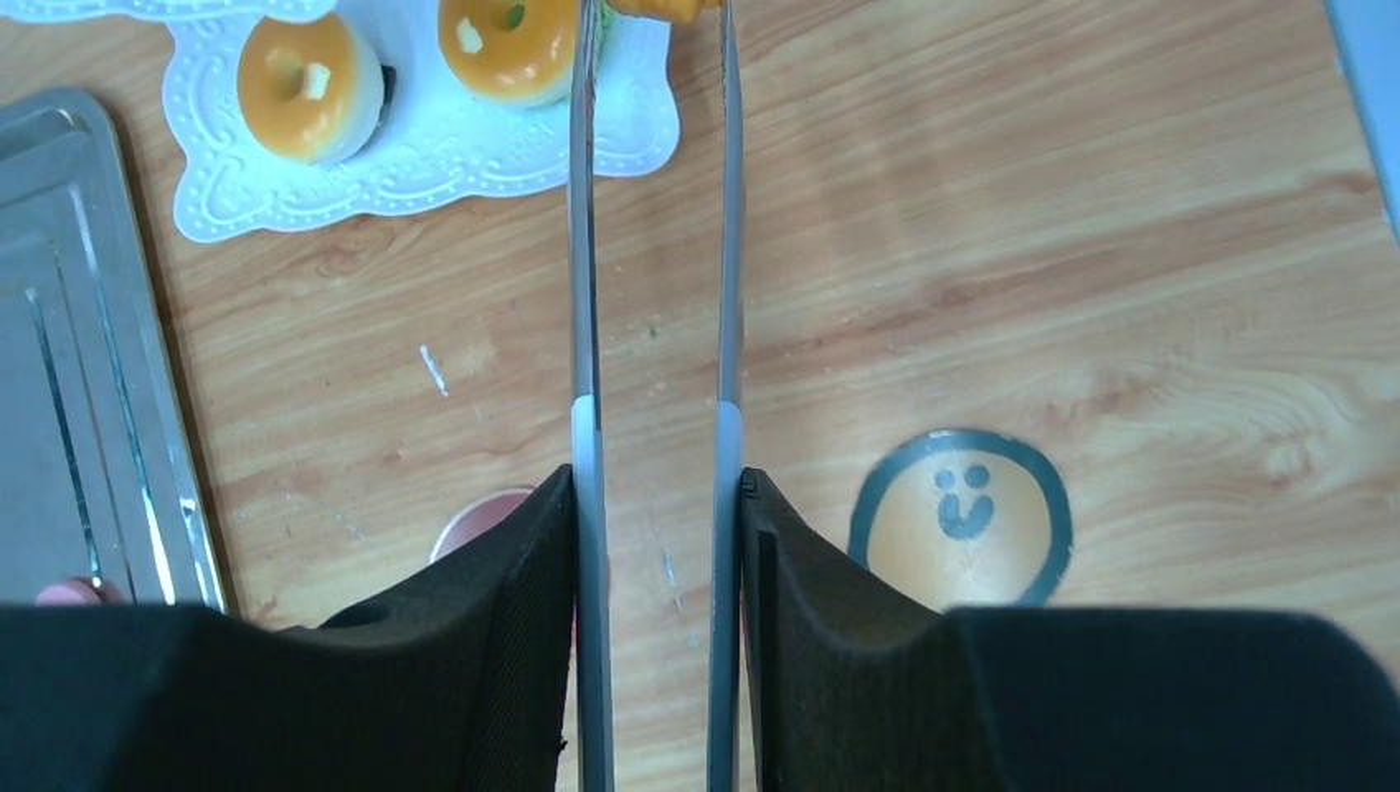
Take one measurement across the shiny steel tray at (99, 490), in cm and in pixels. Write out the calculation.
True size ≈ 24.0 cm
Edges: (112, 129), (112, 586)
Apparent size = 586 - 129 = 457 px
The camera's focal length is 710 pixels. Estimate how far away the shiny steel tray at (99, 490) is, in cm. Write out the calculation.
Depth = focal length · true size / apparent size = 710 · 24.0 / 457 = 37.3 cm
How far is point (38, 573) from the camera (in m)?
0.391
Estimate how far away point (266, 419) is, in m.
0.354
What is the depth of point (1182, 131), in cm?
26.0
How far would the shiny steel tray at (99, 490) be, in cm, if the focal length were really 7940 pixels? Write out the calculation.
Depth = focal length · true size / apparent size = 7940 · 24.0 / 457 = 417.0 cm
